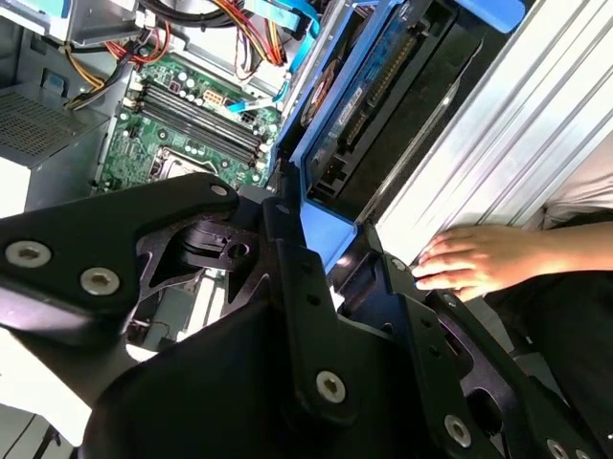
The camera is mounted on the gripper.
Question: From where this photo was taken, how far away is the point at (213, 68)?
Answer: Around 396 millimeters.

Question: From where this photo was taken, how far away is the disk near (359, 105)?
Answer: Around 133 millimeters.

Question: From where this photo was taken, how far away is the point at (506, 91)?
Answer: Around 425 millimeters.

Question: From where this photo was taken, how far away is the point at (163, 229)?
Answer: Around 86 millimeters.

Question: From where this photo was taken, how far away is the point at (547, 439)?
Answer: Around 81 millimeters.

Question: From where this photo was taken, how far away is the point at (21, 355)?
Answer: Around 60 millimeters.

